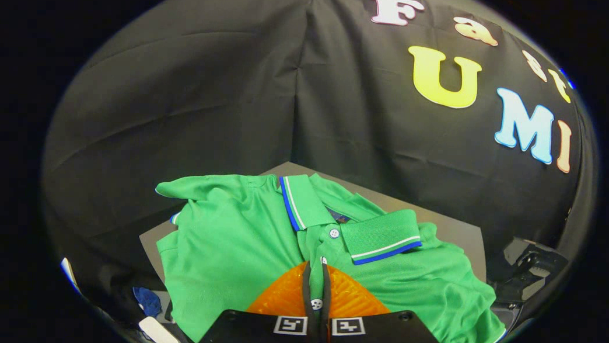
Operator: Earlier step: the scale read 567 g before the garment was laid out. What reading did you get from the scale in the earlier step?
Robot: 567 g
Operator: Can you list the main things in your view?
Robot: I can see a green polo shirt, black cloth, colourful letters, a flat grey-brown board and my gripper with orange fingers and square markers.
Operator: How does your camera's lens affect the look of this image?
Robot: The wide fisheye lens curves the view and leaves the corners black.
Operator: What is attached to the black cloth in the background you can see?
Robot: Colourful cut-out letters are attached to the black cloth.
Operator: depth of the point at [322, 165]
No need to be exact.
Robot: approximately 91 centimeters
